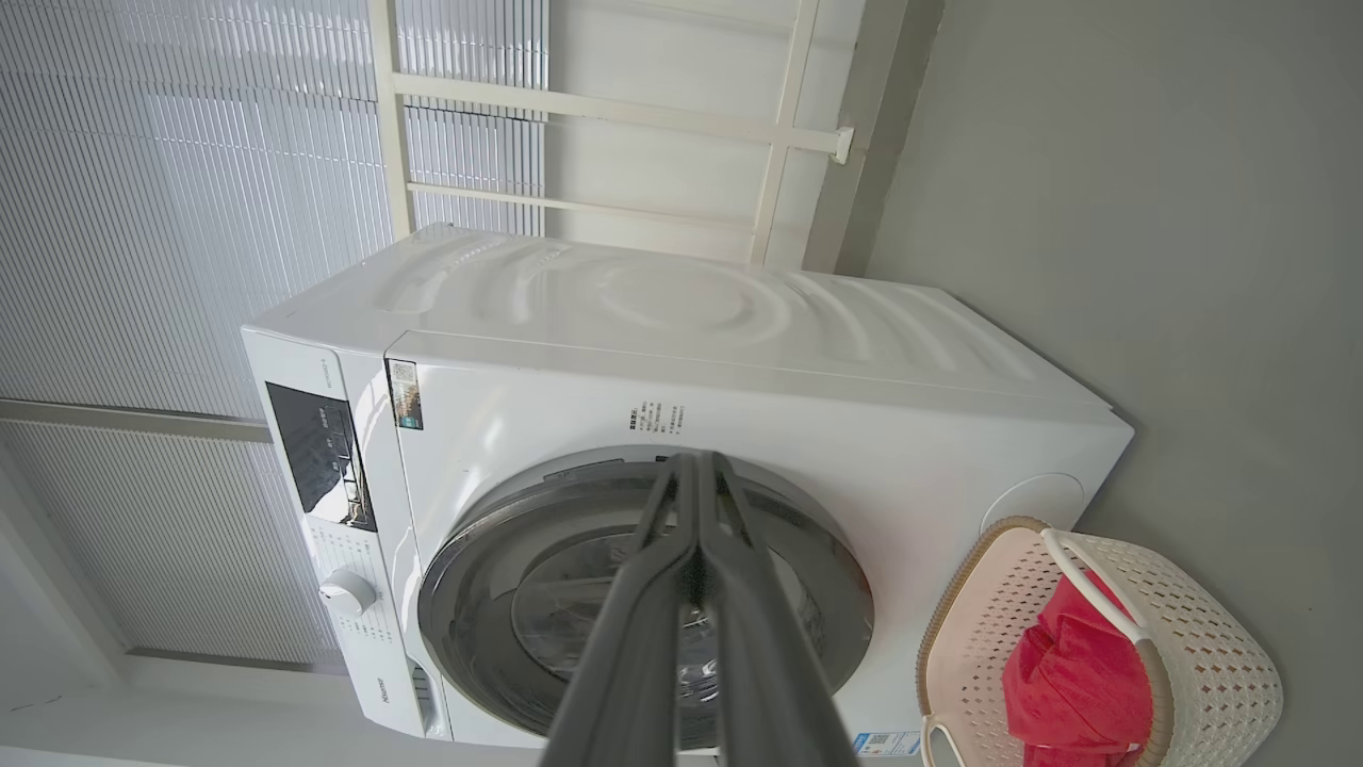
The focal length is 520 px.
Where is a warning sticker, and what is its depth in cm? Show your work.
Position in the image: (660, 417)
Endpoints: (630, 414), (683, 420)
Size in pixels = √((683 − 630)² + (420 − 414)²) = 53 px
Physical size ≈ 4.5 cm
Depth = focal length × physical size / size in pixels = 520 × 4.5 / 53 = 44.2 cm
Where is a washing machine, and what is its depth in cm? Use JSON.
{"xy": [498, 369], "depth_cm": 42.3}
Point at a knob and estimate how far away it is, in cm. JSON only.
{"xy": [347, 592], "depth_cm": 54.4}
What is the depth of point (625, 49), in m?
1.05
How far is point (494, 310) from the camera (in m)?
0.52
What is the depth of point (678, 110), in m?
1.07
